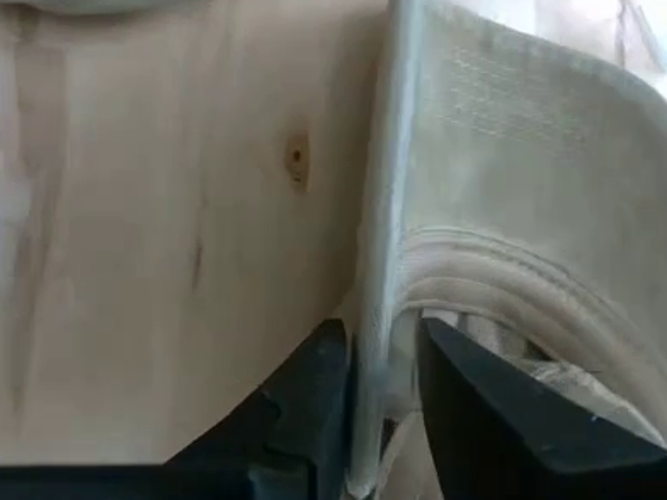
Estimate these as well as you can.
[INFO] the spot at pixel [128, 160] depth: 14.3 cm
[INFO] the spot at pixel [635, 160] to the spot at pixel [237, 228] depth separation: 3.0 cm
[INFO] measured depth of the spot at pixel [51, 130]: 13.6 cm
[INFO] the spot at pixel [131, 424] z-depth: 14.4 cm
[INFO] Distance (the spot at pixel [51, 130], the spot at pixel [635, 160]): 17.9 cm
